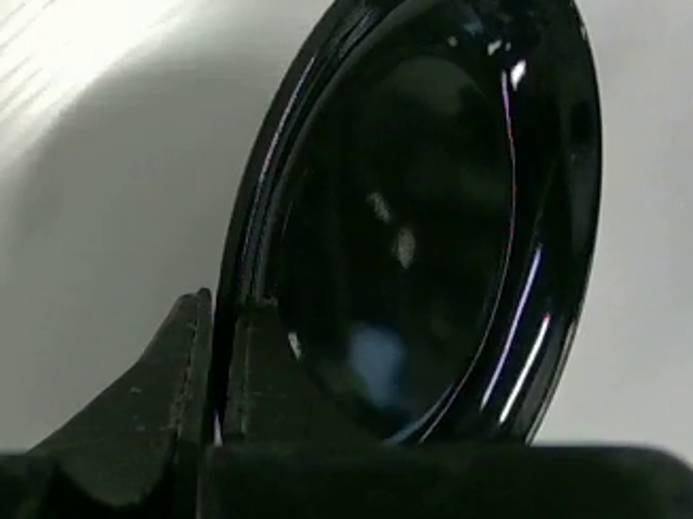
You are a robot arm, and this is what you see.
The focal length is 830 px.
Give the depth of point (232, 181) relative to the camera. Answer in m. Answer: 0.256 m.
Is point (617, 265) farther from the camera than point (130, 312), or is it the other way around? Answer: Point (617, 265).
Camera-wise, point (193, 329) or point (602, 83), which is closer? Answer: Point (193, 329).
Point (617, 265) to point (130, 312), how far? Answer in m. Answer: 0.198 m.
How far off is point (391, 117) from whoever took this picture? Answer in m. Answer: 0.181 m.
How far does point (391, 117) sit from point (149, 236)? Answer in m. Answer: 0.096 m.
